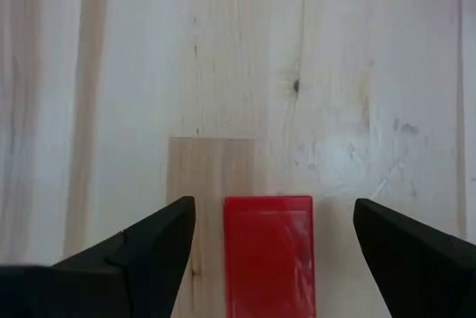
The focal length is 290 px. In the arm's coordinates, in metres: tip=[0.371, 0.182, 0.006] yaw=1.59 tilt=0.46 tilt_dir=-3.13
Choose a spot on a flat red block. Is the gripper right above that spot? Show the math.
Flat red block: pixel (267, 254)
Where the gripper would land: (275, 209)
Gap right in the picture ≈ -0.003 m
Gap up in the picture ≈ -0.018 m
Picture right, in the arm's axes = (cos(yaw), sin(yaw)) = (cos(1.59), sin(1.59)) = (-0.019, 1.000)
Picture up, in the arm's axes = (-sin(yaw), cos(yaw)) = (-1.000, -0.019)
Move = gap right * picture right + gap up * picture up = -0.003 * (-0.019, 1.000) + (-0.018) * (-1.000, -0.019) = (0.018, -0.003) m
New position = tip + move = (0.371, 0.182) + (0.018, -0.003) = (0.389, 0.179) m
Length of the move = sqrt(0.018^2 + (-0.003)^2) = 0.018 m
Lined up (within 0.02 m)? 0.018 < 0.02, so yes
